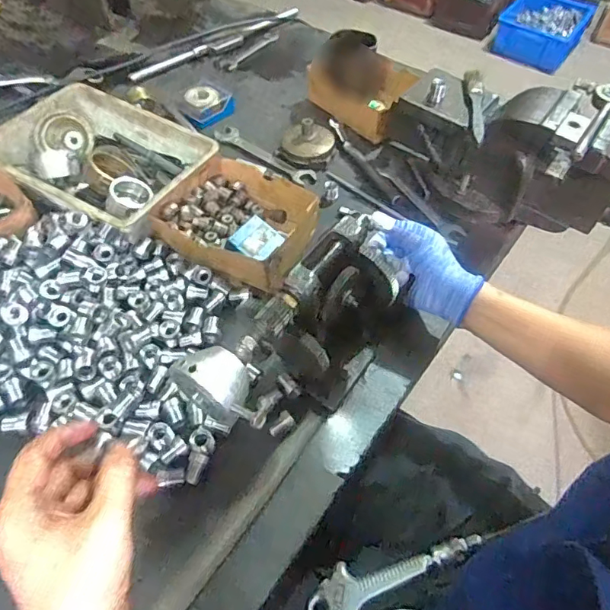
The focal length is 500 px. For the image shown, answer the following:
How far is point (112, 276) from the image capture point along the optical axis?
56.2 centimetres

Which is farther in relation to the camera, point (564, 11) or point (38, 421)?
point (564, 11)

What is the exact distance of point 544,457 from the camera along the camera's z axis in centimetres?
105.1

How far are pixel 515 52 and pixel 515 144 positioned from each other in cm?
197.6

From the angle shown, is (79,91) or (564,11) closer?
(79,91)

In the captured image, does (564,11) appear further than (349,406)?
Yes

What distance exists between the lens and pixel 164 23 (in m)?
1.017

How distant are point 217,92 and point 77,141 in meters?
0.218

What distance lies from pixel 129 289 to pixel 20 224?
15.4 cm

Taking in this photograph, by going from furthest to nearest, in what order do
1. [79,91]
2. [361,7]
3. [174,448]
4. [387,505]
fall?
[361,7]
[79,91]
[387,505]
[174,448]

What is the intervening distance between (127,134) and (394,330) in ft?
1.495

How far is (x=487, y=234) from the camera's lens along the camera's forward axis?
2.126ft

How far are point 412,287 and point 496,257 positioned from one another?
17.5 cm

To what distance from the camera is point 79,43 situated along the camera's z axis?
34.62 inches

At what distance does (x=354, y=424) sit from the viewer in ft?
1.614

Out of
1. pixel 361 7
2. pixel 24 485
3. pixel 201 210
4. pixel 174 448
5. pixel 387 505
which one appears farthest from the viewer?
pixel 361 7

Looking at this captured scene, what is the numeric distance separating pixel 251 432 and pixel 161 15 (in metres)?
0.923

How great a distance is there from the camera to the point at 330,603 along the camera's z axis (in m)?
0.509

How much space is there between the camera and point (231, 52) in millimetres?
893

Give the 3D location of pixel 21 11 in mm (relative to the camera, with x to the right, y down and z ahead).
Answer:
(-478, -499, 862)

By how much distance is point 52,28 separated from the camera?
2.853 feet

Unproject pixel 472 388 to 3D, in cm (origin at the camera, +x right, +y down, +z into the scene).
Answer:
(39.4, 19.4, 116.5)

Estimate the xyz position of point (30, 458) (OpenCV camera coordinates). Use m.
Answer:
(-0.156, 0.086, 0.306)
